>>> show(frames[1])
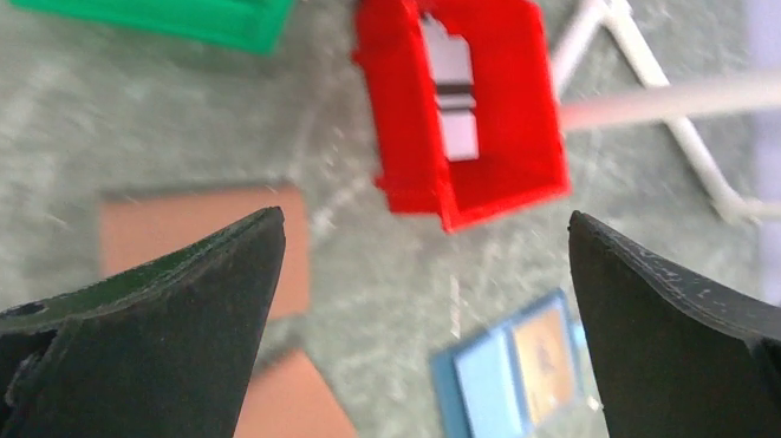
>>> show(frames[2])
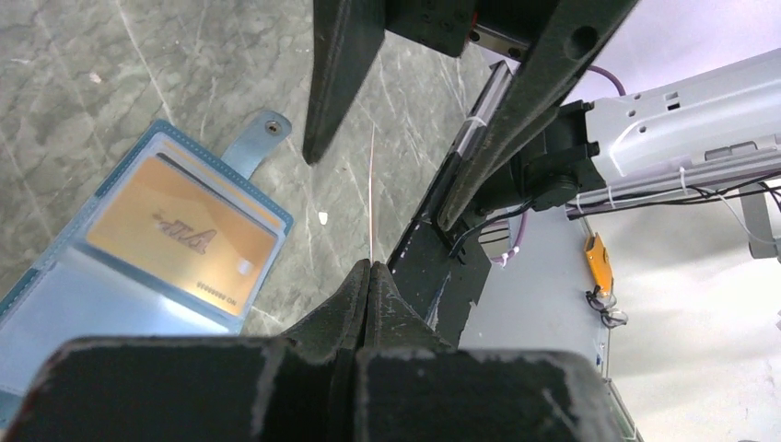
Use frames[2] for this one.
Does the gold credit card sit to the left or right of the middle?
Left
